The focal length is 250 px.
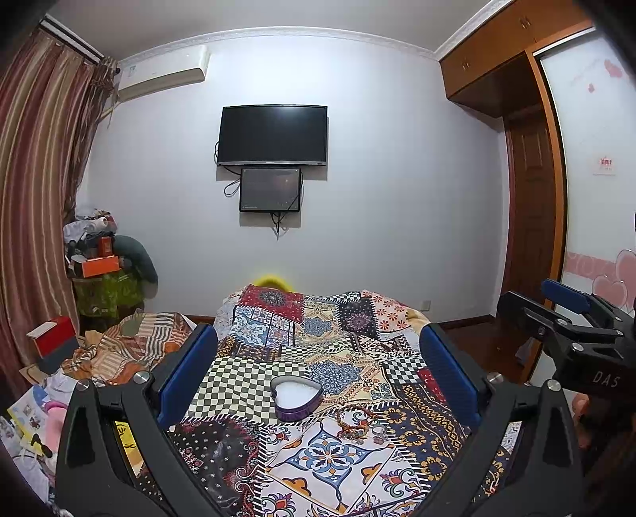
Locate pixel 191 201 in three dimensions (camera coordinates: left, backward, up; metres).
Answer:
(0.887, -1.515, 0.380)

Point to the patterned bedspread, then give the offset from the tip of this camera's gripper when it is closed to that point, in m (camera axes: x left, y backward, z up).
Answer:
(247, 382), offset (0.146, -0.306, -0.223)

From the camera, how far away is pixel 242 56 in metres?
1.36

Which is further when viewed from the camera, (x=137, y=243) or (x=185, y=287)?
(x=185, y=287)

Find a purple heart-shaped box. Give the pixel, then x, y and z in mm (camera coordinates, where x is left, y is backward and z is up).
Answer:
[296, 398], at (41, -397, -263)

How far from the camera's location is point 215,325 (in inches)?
30.10

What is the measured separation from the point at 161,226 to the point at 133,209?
1.011 ft

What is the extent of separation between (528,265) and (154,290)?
3.04m

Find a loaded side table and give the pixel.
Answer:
(103, 278)

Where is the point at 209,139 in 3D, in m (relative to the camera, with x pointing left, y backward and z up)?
(0.768, -1.459, 0.821)

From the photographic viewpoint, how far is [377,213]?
1.68m

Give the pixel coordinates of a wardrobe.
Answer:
(533, 179)

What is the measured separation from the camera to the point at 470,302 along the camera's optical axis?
6.268 feet

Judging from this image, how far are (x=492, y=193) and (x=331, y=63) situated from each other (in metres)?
1.76

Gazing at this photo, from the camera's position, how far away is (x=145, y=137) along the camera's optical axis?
1.38 metres

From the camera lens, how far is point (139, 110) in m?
1.32

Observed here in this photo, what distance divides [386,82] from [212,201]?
1.61 meters

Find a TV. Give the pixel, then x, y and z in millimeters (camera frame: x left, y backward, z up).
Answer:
(274, 135), at (286, -1442, 786)

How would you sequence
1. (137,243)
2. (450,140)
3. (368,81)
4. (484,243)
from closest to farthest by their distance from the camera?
(137,243)
(368,81)
(450,140)
(484,243)

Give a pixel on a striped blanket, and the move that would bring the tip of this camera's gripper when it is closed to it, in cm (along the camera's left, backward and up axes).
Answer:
(127, 346), offset (83.1, -63.6, -35.8)

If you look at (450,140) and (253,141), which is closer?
(253,141)

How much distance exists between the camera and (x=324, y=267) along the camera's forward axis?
170.0 cm

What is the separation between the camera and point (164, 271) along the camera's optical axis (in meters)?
1.56
